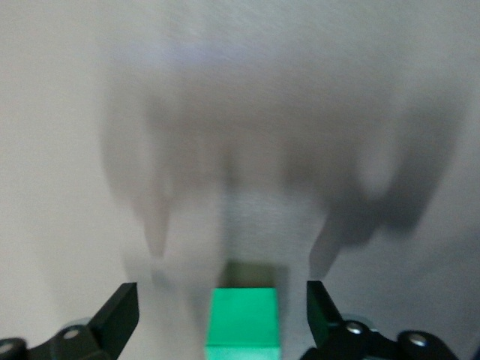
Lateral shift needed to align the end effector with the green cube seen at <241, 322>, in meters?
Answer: right: 0.011
